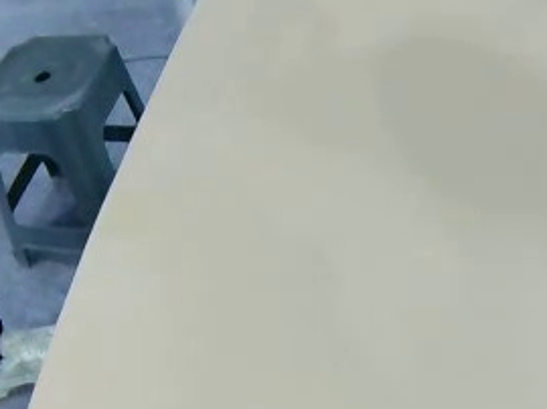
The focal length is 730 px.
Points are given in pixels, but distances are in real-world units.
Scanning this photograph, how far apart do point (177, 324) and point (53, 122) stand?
1.003m

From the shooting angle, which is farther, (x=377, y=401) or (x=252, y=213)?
(x=252, y=213)

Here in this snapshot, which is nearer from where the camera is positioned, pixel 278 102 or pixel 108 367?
pixel 108 367

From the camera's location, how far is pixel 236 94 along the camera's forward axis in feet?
1.844

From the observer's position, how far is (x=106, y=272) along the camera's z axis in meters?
0.457

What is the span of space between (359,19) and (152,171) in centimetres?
23.1

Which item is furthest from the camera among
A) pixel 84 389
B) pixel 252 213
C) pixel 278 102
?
pixel 278 102

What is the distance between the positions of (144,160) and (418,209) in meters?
0.197

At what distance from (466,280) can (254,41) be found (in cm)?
29.3

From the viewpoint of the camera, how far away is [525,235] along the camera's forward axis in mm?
441

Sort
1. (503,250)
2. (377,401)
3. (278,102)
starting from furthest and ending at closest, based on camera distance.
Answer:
(278,102)
(503,250)
(377,401)

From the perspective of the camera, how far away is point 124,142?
176.9 cm

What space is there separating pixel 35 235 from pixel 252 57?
1137mm

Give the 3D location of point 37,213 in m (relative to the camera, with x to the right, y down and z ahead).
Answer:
(-0.564, 0.012, 1.699)

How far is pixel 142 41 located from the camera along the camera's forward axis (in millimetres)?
2222

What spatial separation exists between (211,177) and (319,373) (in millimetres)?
170

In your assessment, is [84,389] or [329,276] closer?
[84,389]

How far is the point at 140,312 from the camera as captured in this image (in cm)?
43.3

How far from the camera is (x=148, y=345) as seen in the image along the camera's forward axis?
0.417 meters

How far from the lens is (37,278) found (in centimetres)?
161.8

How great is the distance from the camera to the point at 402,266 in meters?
0.435

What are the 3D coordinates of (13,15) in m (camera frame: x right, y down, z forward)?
(-0.927, -0.671, 2.440)

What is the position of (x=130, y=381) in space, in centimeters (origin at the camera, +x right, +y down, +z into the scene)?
(-8.2, 9.7, 40.1)
